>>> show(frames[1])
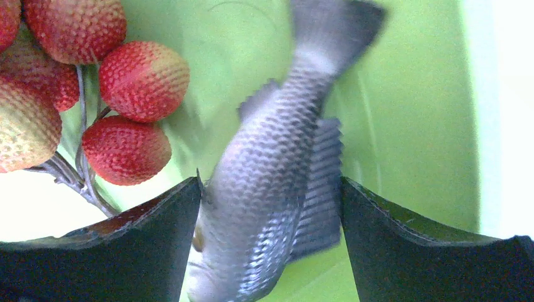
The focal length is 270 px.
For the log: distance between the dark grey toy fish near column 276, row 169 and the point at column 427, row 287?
71 mm
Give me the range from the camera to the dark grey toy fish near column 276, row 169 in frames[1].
122 mm
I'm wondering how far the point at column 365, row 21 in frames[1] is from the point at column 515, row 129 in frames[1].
120 mm
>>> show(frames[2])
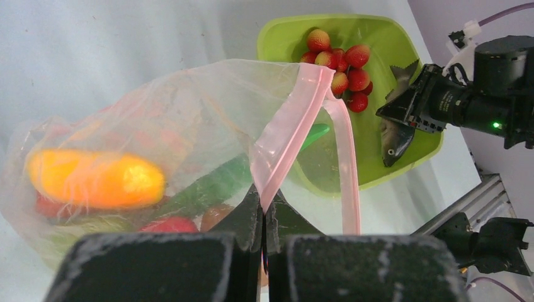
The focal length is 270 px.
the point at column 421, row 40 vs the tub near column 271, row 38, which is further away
the point at column 421, row 40
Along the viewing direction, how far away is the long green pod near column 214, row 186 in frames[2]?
304 mm
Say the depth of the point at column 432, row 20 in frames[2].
722 mm
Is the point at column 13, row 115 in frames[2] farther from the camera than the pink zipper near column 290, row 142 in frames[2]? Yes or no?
yes
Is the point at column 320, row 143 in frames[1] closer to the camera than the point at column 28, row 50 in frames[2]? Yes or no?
yes
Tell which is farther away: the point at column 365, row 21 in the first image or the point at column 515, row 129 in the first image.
the point at column 515, row 129 in the first image
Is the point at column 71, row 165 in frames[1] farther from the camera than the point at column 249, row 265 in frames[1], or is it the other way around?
the point at column 71, row 165 in frames[1]
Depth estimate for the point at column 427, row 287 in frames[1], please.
66 mm
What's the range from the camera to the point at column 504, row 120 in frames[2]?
337 mm
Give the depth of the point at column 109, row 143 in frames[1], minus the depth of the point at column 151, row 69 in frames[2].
-253 mm
